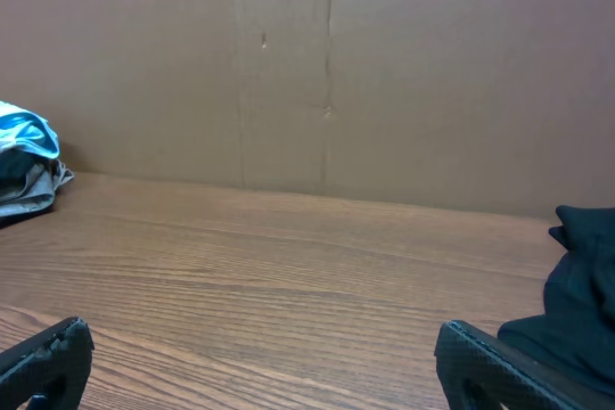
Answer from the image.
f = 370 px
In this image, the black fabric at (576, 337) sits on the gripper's right.
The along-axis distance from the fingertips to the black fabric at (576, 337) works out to 6.8 in.
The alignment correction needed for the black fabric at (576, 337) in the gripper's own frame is 10.8 in right and 6.7 in down.
